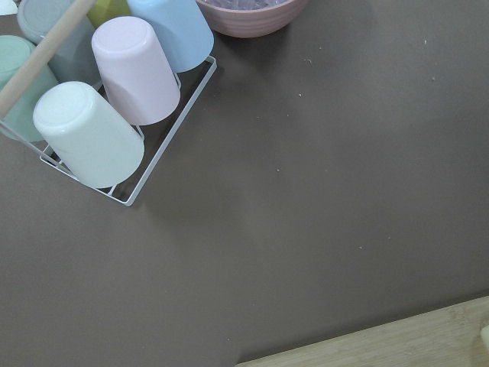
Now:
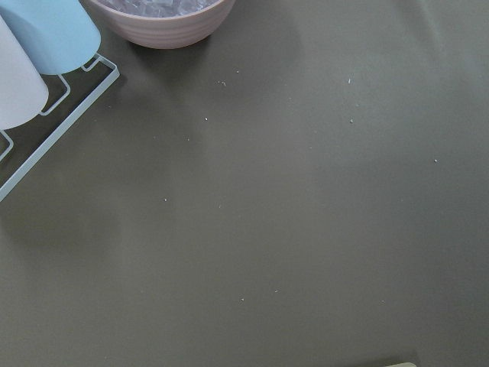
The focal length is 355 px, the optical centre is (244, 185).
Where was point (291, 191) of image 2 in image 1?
[387, 149]
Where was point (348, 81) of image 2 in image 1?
[424, 42]
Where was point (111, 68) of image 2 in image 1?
[209, 62]
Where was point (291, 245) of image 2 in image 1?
[395, 196]
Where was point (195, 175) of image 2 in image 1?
[299, 146]
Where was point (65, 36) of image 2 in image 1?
[192, 37]
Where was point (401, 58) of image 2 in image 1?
[471, 13]
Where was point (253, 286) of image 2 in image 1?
[367, 235]
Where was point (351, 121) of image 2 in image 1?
[433, 79]
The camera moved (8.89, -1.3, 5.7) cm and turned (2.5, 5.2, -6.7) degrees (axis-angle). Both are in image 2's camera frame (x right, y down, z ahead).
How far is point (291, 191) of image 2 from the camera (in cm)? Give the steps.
In image 1: (387, 149)
Lens distortion: small
Without the rotation = (387, 149) rotated by (-2.5, -5.2, 6.7) degrees = (353, 180)
Shift in x = 353 - 291 = 62 px
Pixels from centre = 353 - 244 = 109 px
Depth = (focal length * move right - pixels from centre * move ahead) / shift = (355 * 8.89 - 109 * 5.7) / 62 = (3155.95 - 621.3) / 62 = 2534.65 / 62 = 40.9 cm
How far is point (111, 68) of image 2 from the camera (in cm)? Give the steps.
In image 1: (209, 62)
Lens distortion: small
Without the rotation = (209, 62) rotated by (-2.5, -5.2, 6.7) degrees = (191, 73)
Shift in x = 191 - 111 = 80 px
Pixels from centre = 191 - 244 = -53 px
Depth = (focal length * move right - pixels from centre * move ahead) / shift = (355 * 8.89 - (-53) * 5.7) / 80 = (3155.95 - (-302.1)) / 80 = 3458.05 / 80 = 43.2 cm
